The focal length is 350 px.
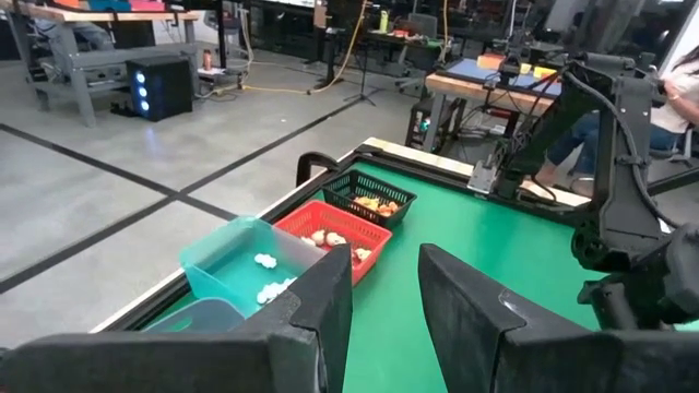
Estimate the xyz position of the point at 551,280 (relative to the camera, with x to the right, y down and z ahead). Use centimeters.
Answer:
(33.4, 13.5, 59.3)

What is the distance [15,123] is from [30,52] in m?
0.66

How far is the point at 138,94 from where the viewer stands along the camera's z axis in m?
2.92

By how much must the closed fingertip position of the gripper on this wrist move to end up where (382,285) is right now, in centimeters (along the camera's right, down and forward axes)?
(3.5, 10.9, 42.2)

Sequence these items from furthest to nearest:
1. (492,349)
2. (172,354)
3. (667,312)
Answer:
(667,312)
(492,349)
(172,354)

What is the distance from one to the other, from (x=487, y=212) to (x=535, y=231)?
10.1 cm

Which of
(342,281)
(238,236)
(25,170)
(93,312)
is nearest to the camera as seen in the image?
(342,281)

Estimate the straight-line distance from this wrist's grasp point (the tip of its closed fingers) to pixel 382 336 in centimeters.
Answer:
37.8

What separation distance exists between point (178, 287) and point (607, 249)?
19.82 inches

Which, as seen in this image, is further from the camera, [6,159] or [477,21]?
[477,21]

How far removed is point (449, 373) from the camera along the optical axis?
0.08 meters

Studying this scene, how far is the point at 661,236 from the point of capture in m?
0.37

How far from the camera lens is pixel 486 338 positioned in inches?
2.48

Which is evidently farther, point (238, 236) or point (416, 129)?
point (416, 129)

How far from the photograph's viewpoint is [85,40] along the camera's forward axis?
2.80m

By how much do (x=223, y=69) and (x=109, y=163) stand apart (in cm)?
204.4

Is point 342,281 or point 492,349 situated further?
point 342,281

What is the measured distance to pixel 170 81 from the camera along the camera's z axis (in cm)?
299.7

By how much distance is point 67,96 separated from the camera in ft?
9.56

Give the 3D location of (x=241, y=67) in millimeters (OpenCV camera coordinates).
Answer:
(-1474, -1765, 4678)

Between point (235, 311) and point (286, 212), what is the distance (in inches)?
11.15

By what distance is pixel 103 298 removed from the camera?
1.39 metres

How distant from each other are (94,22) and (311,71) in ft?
9.53

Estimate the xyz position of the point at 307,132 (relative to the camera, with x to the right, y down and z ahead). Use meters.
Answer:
(-0.417, -0.618, 3.248)

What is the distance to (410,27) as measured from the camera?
155.50 inches

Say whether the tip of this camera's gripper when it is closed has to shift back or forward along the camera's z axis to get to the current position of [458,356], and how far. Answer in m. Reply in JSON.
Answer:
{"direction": "back", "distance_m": 0.034}

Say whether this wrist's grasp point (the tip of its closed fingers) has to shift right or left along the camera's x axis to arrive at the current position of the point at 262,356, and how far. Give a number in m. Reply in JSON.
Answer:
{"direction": "left", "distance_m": 0.019}
